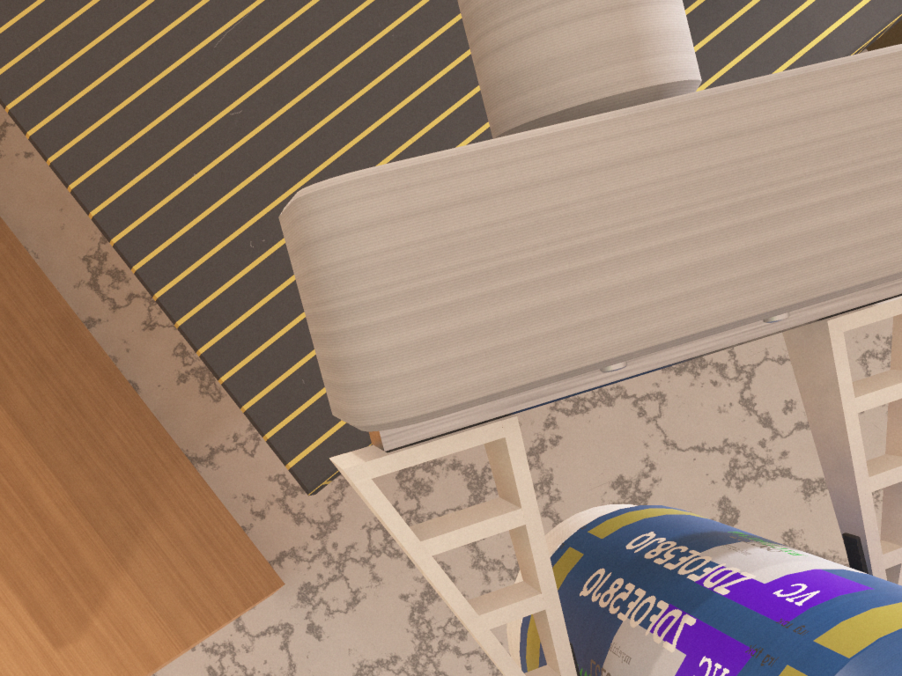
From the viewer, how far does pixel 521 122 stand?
189mm

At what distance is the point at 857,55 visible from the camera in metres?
0.191

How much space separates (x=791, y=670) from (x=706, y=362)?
1.183 metres

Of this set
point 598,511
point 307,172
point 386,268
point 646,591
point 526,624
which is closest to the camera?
point 386,268

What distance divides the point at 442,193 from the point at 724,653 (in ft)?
0.293

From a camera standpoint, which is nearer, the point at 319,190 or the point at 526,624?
the point at 319,190

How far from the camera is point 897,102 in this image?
0.192m

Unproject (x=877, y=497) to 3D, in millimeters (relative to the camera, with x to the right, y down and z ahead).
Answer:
(532, 199, 1283)

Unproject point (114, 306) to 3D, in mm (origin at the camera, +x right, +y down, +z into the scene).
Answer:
(-431, -40, 1318)

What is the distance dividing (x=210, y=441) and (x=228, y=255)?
820 mm

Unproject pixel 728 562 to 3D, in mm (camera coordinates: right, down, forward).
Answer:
(53, 43, 198)

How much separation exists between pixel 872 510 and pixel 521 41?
119mm

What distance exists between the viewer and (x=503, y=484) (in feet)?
0.654

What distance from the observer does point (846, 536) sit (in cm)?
21.8

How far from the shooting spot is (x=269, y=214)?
0.519m

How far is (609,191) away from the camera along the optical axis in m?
0.177

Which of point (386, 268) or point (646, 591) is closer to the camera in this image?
point (386, 268)

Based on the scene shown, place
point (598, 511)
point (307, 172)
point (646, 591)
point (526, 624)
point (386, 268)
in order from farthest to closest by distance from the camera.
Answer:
point (307, 172) > point (598, 511) > point (526, 624) > point (646, 591) > point (386, 268)

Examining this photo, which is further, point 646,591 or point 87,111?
point 87,111

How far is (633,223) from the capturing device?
178 millimetres

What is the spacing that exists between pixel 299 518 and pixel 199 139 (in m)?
0.827

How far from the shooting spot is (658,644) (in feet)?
0.616

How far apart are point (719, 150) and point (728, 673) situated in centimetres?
8.9
